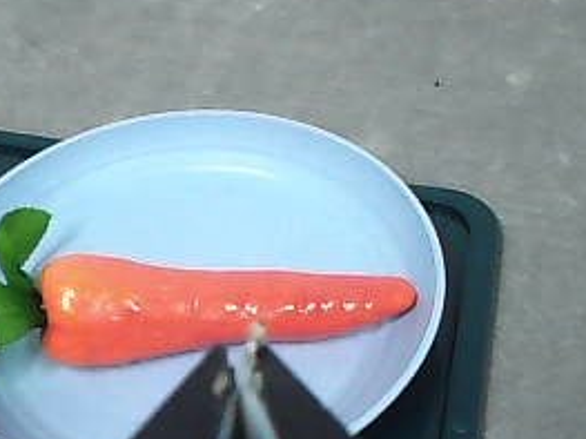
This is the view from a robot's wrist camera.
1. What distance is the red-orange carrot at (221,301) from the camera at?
14 in.
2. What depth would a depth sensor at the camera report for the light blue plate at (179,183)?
17 in.
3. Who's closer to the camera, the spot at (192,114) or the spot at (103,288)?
The spot at (103,288).
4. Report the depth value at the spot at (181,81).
21 in.
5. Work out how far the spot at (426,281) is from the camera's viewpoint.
15 in.
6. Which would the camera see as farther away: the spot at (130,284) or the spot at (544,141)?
The spot at (544,141).
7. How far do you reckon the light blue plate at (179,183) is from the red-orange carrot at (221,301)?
4 in.
